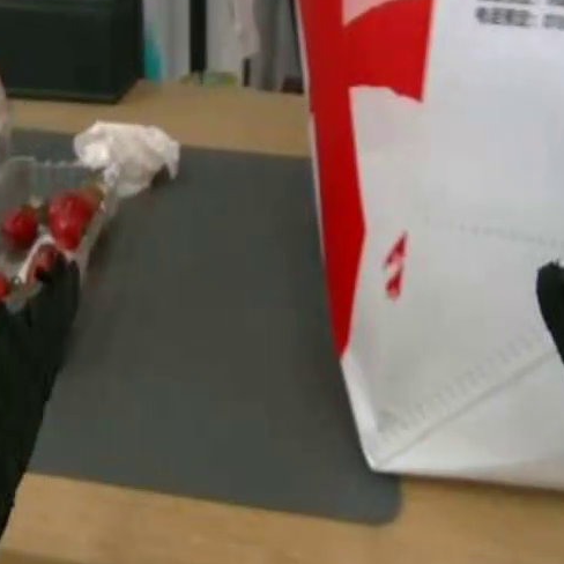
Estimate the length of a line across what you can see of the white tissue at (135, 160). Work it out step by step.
True size ≈ 9.0 cm
Edges: (79, 160), (178, 160)
Size in pixels = 178 - 79 = 99 px
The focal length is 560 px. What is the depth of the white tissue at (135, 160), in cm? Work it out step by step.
Depth = focal length × true size / size in pixels = 560 × 9.0 / 99 = 50.9 cm
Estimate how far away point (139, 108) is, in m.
0.71
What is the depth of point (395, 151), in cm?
23.6
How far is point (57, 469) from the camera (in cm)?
26.2
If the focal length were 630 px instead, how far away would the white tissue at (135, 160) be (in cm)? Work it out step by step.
Depth = focal length × true size / size in pixels = 630 × 9.0 / 99 = 57.3 cm
